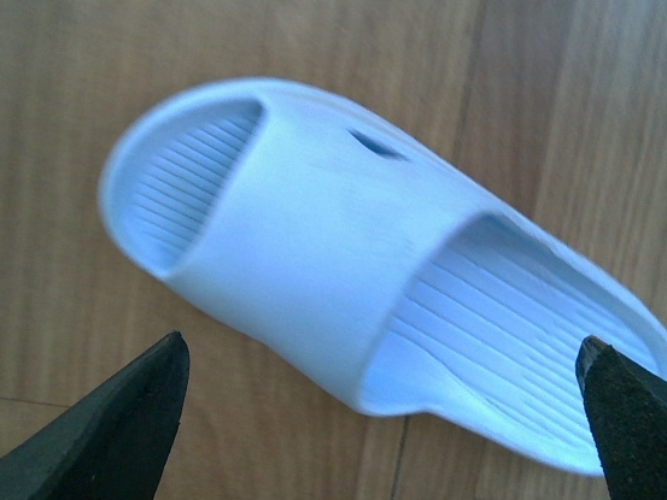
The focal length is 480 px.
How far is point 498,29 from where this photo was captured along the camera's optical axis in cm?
20.5

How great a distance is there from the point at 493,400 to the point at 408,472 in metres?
0.053

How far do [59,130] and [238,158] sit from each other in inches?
3.46

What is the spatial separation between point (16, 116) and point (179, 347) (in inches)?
7.09

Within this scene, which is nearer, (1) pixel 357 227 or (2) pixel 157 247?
(1) pixel 357 227

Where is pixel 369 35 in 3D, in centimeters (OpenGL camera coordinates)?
(1.6, 9.2, -20.5)

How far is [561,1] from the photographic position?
0.204 metres

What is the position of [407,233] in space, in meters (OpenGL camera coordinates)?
(0.023, 0.005, -0.152)

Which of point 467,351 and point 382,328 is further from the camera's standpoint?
point 467,351

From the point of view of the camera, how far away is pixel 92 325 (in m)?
0.218

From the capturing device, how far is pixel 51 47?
0.210 metres

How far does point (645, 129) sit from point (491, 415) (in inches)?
5.51

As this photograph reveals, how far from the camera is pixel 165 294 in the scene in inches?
8.49

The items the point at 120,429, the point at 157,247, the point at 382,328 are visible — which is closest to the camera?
the point at 120,429

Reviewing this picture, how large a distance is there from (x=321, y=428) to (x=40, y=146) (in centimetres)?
17.9

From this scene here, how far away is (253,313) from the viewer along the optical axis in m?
0.166

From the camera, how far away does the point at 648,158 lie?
8.16 inches

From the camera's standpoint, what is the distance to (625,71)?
0.206 metres

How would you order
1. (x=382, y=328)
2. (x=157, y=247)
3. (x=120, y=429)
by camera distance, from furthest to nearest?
(x=157, y=247) > (x=382, y=328) > (x=120, y=429)

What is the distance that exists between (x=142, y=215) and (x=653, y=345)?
0.716 feet

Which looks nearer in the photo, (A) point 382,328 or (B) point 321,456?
(A) point 382,328

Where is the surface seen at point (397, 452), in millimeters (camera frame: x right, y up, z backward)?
(29, -92, -218)

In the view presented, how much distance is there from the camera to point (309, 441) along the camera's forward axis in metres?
0.219
